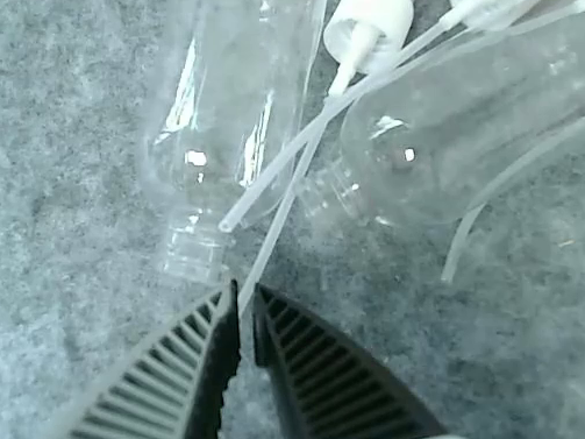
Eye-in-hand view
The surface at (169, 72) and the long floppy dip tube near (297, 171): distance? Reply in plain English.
Best guess: 0.058 metres.
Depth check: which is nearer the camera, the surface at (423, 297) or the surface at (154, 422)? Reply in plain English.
That would be the surface at (154, 422).
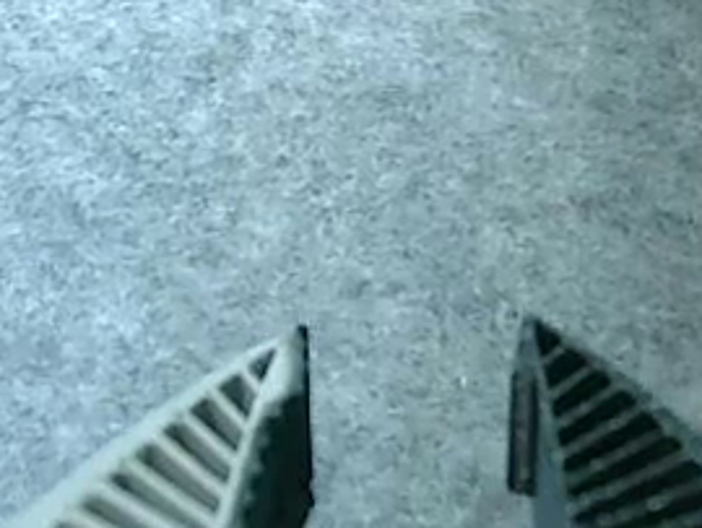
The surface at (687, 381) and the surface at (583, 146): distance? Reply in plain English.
Best guess: 0.064 metres.
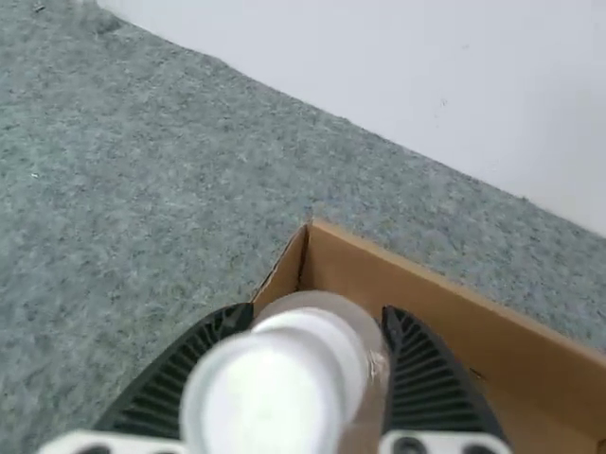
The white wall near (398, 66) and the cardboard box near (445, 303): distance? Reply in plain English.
Best guess: 0.148 metres.
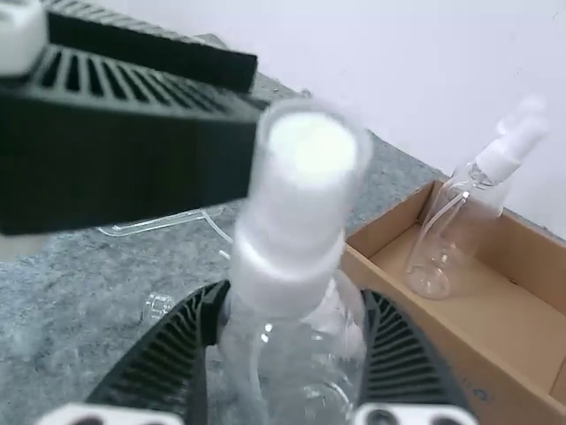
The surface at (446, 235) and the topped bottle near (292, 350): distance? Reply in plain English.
Best guess: 0.218 metres.
